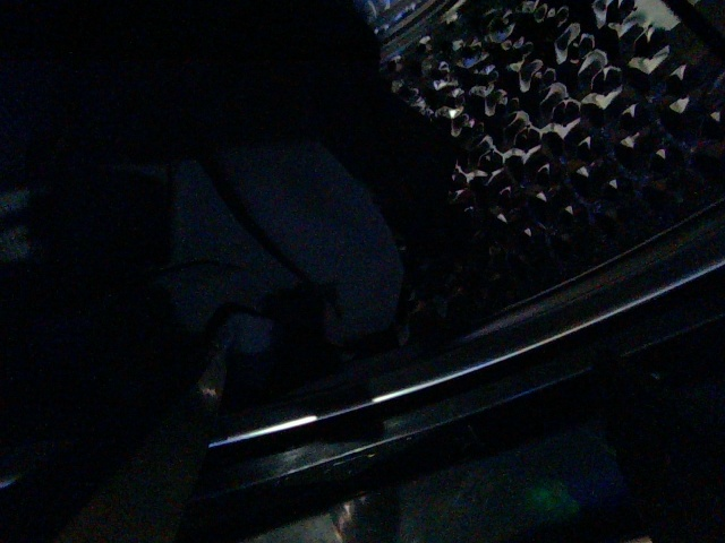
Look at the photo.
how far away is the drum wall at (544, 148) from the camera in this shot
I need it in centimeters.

29.7 centimeters

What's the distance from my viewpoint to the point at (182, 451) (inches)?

3.3 inches

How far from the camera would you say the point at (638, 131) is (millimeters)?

265 millimeters

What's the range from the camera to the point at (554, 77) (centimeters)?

29.9 centimeters

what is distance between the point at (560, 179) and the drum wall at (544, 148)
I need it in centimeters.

2.5 centimeters

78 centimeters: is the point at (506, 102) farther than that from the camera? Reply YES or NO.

NO

